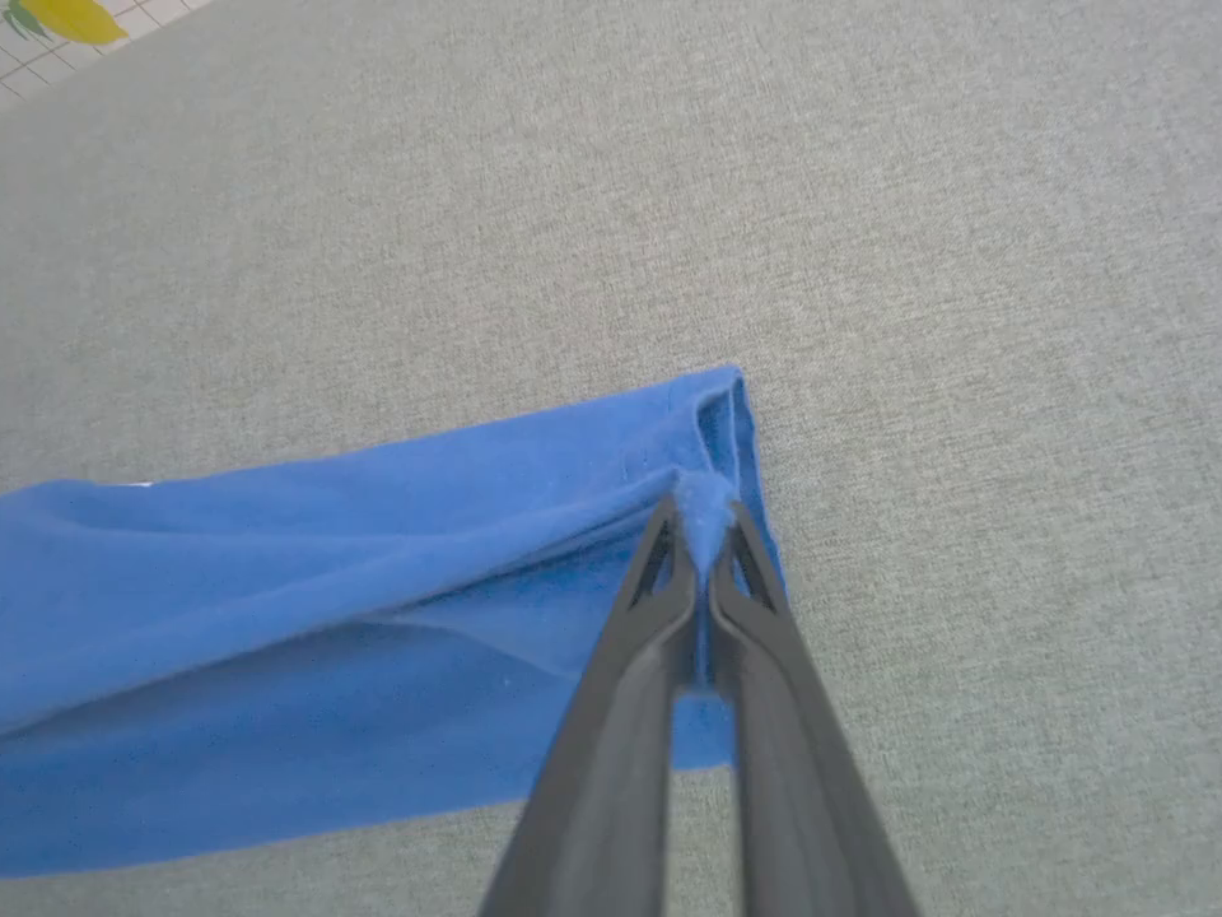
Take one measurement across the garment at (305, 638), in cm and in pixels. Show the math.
Physical size ≈ 10.5 cm
Edges: (276, 466), (338, 828)
Apparent size = √((338 − 276)² + (828 − 466)²) = 367 px
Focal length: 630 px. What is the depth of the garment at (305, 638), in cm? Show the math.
Distance from the camera = focal length × physical size / apparent size = 630 × 10.5 / 367 = 18.0 cm
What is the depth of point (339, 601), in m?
0.158
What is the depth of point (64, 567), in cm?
18.6
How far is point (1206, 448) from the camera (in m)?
0.154
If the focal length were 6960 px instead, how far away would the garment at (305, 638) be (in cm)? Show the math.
Distance from the camera = focal length × physical size / apparent size = 6960 × 10.5 / 367 = 199.1 cm
